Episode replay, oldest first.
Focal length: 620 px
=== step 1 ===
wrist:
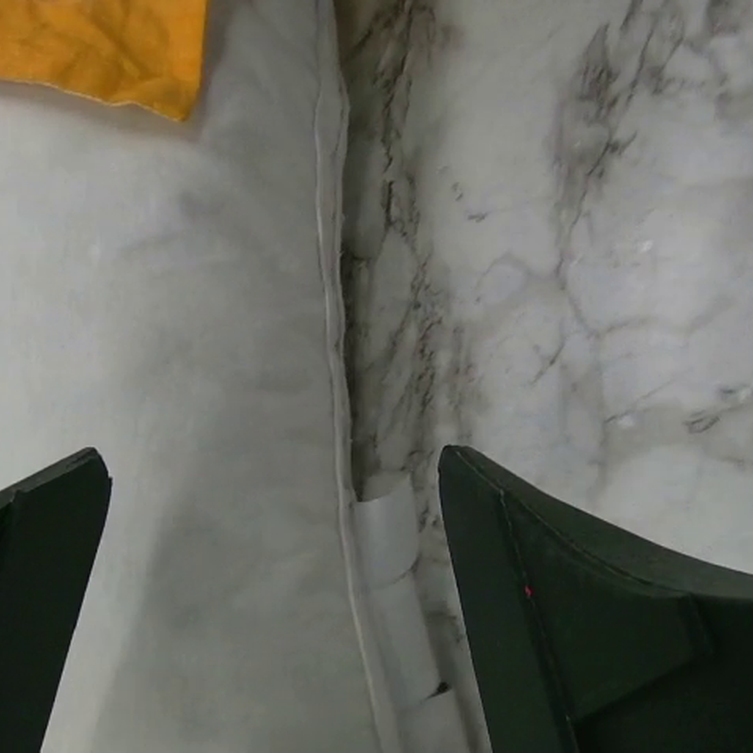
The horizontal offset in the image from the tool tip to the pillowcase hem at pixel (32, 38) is 8.7 centimeters left.
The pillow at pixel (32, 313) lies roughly 10.3 centimeters from the fingertips.
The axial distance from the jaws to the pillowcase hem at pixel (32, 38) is 15.2 centimeters.
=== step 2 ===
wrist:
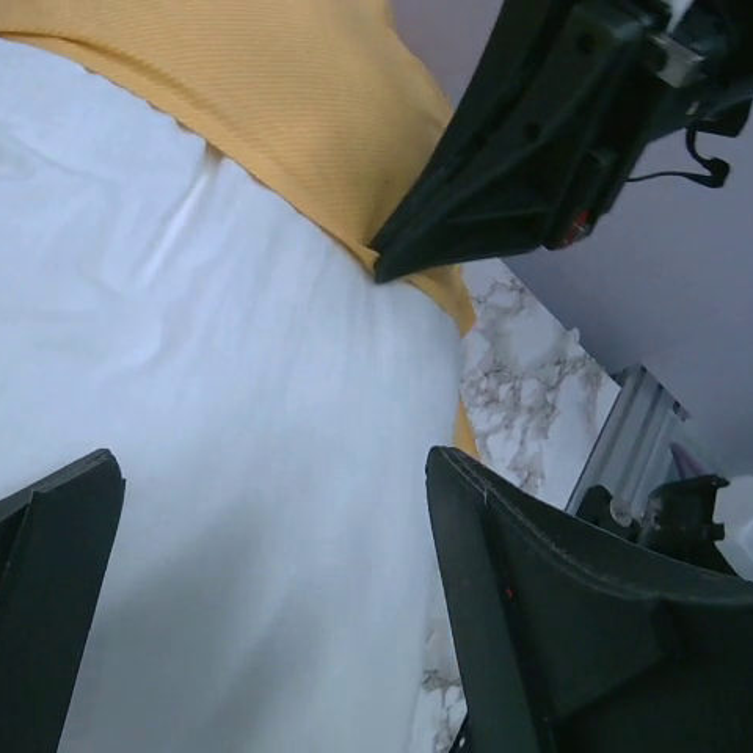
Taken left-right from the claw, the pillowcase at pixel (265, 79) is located 0.6 centimeters left.
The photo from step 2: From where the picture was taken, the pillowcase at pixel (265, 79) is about 25.4 centimeters away.
